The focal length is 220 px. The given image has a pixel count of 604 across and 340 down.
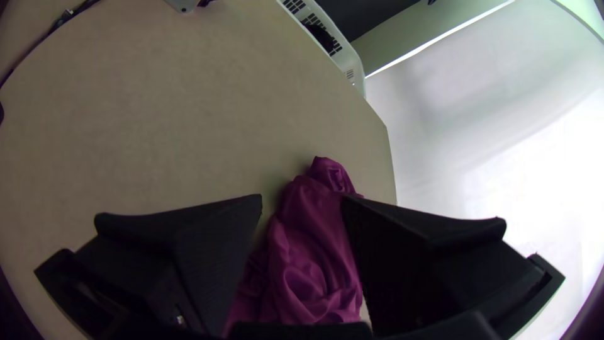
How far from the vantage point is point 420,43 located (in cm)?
90.2

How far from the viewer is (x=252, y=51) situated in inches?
13.00

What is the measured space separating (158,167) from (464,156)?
0.72 metres

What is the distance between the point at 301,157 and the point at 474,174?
52.7 cm

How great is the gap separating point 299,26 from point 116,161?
55.2 cm

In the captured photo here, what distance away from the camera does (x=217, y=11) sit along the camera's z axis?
30.0 centimetres

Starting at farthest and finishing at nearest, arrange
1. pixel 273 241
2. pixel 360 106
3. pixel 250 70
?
pixel 360 106 > pixel 250 70 > pixel 273 241

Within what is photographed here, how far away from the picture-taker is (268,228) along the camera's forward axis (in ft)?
0.71

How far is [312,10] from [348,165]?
0.76m

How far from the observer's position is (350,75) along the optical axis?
89.9 centimetres

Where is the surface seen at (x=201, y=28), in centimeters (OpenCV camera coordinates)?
(-14.8, -16.9, 25.8)

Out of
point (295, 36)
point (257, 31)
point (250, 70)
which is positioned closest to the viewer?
point (250, 70)

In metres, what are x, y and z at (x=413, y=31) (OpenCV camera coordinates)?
(0.630, -0.642, 0.995)

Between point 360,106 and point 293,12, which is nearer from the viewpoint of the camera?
point 360,106

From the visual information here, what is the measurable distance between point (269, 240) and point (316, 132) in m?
0.22

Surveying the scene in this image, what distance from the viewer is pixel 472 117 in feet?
1.83

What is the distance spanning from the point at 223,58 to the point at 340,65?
0.82m

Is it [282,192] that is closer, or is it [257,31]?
[282,192]

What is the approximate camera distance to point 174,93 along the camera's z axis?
0.20 metres

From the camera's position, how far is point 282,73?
1.213 feet

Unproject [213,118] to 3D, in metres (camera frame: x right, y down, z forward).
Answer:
(-0.100, -0.030, 0.228)

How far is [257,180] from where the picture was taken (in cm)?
24.4

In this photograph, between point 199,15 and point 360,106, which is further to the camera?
point 360,106
